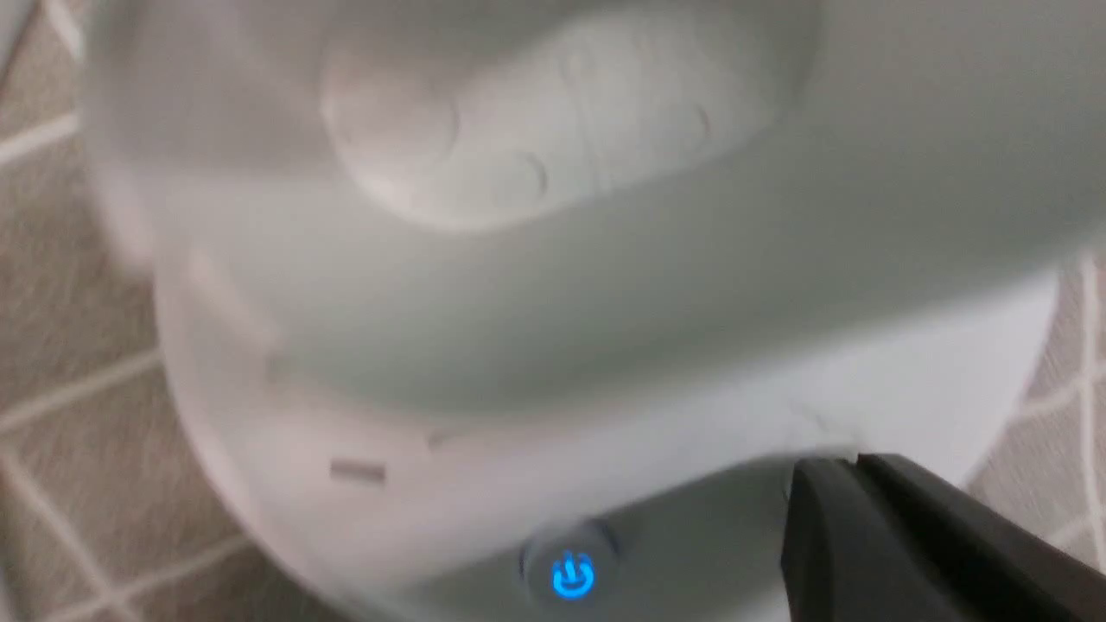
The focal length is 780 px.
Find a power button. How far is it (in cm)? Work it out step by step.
Pixel: (570, 555)
Opposite edges: (523, 575), (616, 557)
Apparent span = sqrt((616 - 523)^2 + (575 - 557)^2) = 95 px
Real span: about 1.5 cm
Depth = focal length * real span / apparent span = 780 * 1.5 / 95 = 12.3 cm
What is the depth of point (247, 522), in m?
0.114
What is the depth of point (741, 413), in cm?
11.8
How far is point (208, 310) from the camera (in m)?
0.103
